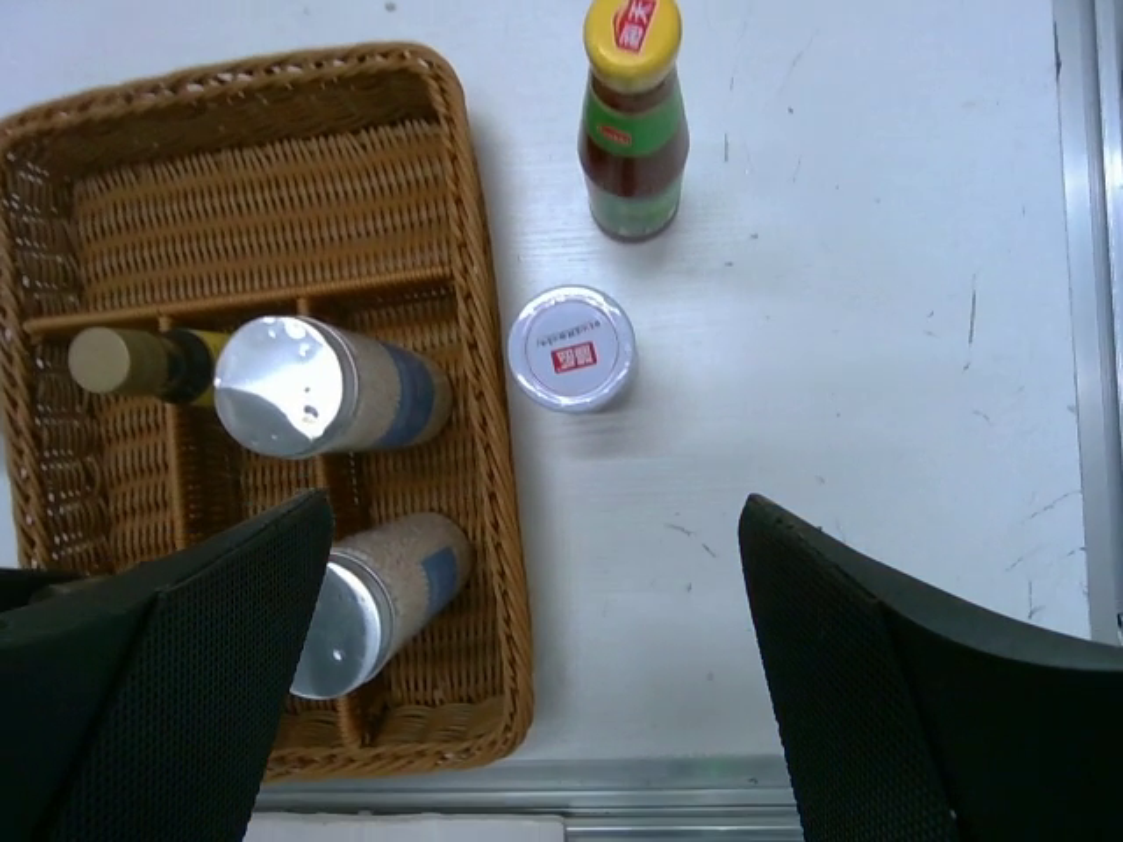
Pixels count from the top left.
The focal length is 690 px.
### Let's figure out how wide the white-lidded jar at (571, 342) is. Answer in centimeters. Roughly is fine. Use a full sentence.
The white-lidded jar at (571, 342) has a width of 6 cm.

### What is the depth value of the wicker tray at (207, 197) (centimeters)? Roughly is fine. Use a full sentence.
The wicker tray at (207, 197) appears at a camera distance of 44 cm.

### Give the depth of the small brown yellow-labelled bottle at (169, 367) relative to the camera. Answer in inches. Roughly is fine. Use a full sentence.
Measured from the camera, the small brown yellow-labelled bottle at (169, 367) is 12 in away.

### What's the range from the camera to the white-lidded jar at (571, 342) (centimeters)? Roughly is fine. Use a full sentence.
The distance between the lens and the white-lidded jar at (571, 342) is 33 cm.

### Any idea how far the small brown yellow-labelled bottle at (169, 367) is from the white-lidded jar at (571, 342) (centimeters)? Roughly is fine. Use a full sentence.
Between the small brown yellow-labelled bottle at (169, 367) and the white-lidded jar at (571, 342), the distance is 18 cm.

